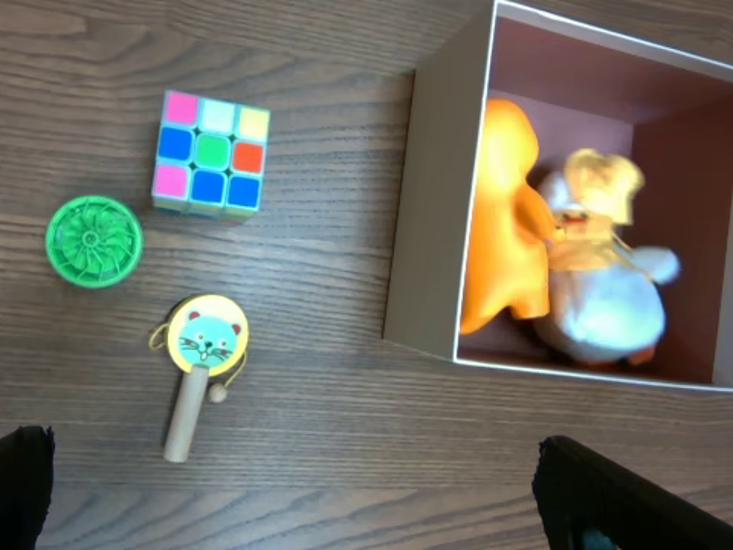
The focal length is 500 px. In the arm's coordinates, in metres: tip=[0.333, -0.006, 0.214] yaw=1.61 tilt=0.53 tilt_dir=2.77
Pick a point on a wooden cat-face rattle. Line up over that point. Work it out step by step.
Wooden cat-face rattle: at (208, 333)
Going straight down, the gripper lands at: (215, 340)
Offset right in the image ≈ -0.004 m
Offset up in the image ≈ 0.004 m
Image right, in the arm's axes = (cos(yaw), sin(yaw)) = (cos(1.61), sin(1.61)) = (-0.039, 0.999)
Image up, in the arm's axes = (-sin(yaw), cos(yaw)) = (-0.999, -0.039)
Move = offset right × image right + offset up × image up = -0.004 × (-0.039, 0.999) + 0.004 × (-0.999, -0.039) = (-0.004, -0.004) m
Goal = tip + move = (0.333, -0.006) + (-0.004, -0.004) = (0.329, -0.010) m
Distance to move = √((-0.004)² + (-0.004)²) = 0.006 m
Lined up before moving (within 0.02 m)? 0.006 < 0.02, so yes
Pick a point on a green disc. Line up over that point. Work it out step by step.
Green disc: at (92, 228)
Going straight down, the gripper lands at: (215, 340)
Offset right in the image ≈ -0.070 m
Offset up in the image ≈ 0.064 m
Image right, in the arm's axes = (cos(yaw), sin(yaw)) = (cos(1.61), sin(1.61)) = (-0.039, 0.999)
Image up, in the arm's axes = (-sin(yaw), cos(yaw)) = (-0.999, -0.039)
Move = offset right × image right + offset up × image up = -0.070 × (-0.039, 0.999) + 0.064 × (-0.999, -0.039) = (-0.061, -0.072) m
Goal = tip + move = (0.333, -0.006) + (-0.061, -0.072) = (0.272, -0.078) m
Distance to move = √((-0.061)² + (-0.072)²) = 0.094 m
Lined up before moving (within 0.02 m)? 0.094 ≥ 0.02, so no
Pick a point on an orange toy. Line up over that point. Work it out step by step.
Orange toy: at (513, 223)
Going straight down, the gripper lands at: (215, 340)
Offset right in the image ≈ 0.167 m
Offset up in the image ≈ 0.071 m
Image right, in the arm's axes = (cos(yaw), sin(yaw)) = (cos(1.61), sin(1.61)) = (-0.039, 0.999)
Image up, in the arm's axes = (-sin(yaw), cos(yaw)) = (-0.999, -0.039)
Move = offset right × image right + offset up × image up = 0.167 × (-0.039, 0.999) + 0.071 × (-0.999, -0.039) = (-0.077, 0.164) m
Goal = tip + move = (0.333, -0.006) + (-0.077, 0.164) = (0.256, 0.158) m
Distance to move = √((-0.077)² + 0.164²) = 0.181 m
Lined up before moving (within 0.02 m)? 0.181 ≥ 0.02, so no
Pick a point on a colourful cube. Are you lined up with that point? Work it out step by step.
Colourful cube: at (211, 152)
Going straight down, the gripper lands at: (215, 340)
Offset right in the image ≈ -0.006 m
Offset up in the image ≈ 0.101 m
Image right, in the arm's axes = (cos(yaw), sin(yaw)) = (cos(1.61), sin(1.61)) = (-0.039, 0.999)
Image up, in the arm's axes = (-sin(yaw), cos(yaw)) = (-0.999, -0.039)
Move = offset right × image right + offset up × image up = -0.006 × (-0.039, 0.999) + 0.101 × (-0.999, -0.039) = (-0.101, -0.010) m
Goal = tip + move = (0.333, -0.006) + (-0.101, -0.010) = (0.232, -0.016) m
Distance to move = √((-0.101)² + (-0.010)²) = 0.101 m
Lined up (within 0.02 m)? 0.101 ≥ 0.02, so no
